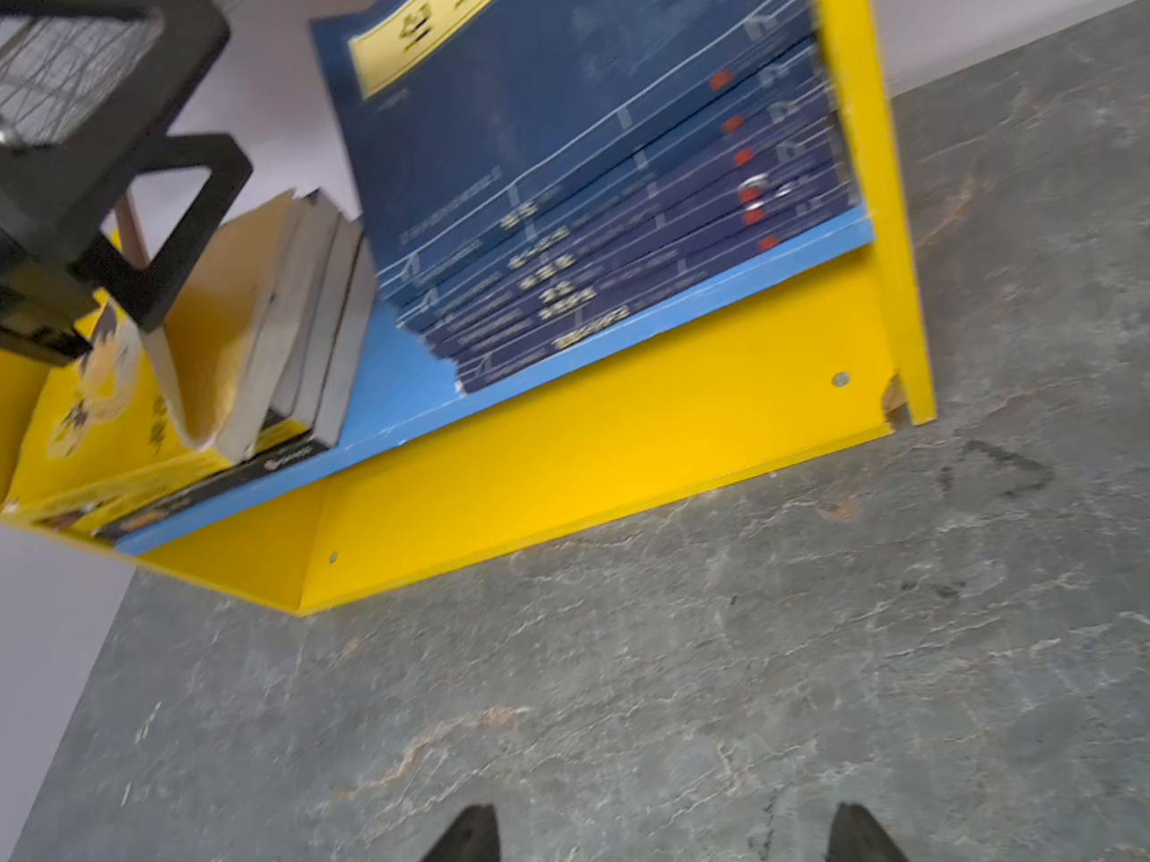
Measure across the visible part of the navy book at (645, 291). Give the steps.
True span ≈ 18.1 cm
Edges: (458, 381), (853, 193)
Span in the image = √((853 − 458)² + (381 − 193)²) = 437 px
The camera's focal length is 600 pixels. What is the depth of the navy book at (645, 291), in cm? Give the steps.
Distance = focal length × true span / span in the image = 600 × 18.1 / 437 = 24.9 cm
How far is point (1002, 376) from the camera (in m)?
0.322
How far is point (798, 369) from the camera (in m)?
0.371
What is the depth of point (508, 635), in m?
0.401
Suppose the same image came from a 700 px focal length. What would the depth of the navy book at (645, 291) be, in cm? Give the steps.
Distance = focal length × true span / span in the image = 700 × 18.1 / 437 = 29.0 cm
